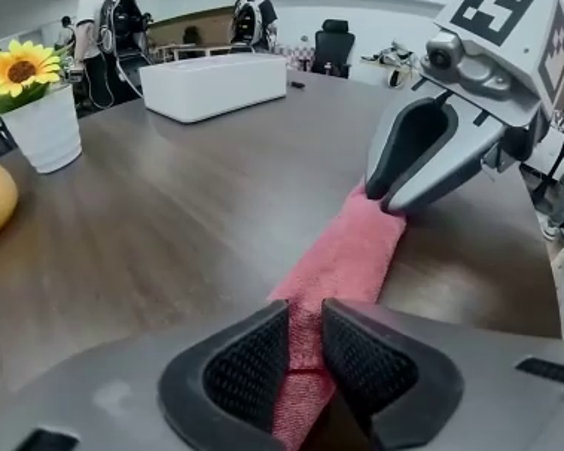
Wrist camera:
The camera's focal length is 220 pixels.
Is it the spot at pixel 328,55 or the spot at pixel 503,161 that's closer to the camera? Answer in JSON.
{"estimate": "spot at pixel 503,161"}
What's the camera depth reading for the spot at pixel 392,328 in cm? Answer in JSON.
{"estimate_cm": 7.2}
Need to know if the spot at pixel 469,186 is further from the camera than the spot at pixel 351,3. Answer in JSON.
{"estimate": false}
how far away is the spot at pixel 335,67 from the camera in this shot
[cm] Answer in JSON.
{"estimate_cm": 223.8}
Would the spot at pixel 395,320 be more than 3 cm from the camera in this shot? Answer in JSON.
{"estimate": true}
